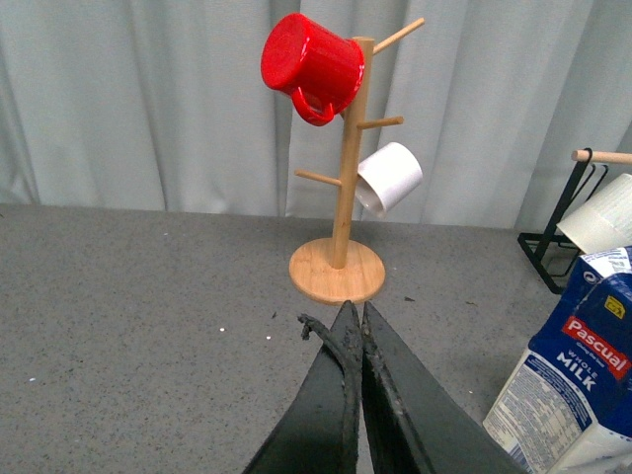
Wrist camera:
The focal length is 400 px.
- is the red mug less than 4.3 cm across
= No
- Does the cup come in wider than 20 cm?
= No
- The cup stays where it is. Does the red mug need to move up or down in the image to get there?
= down
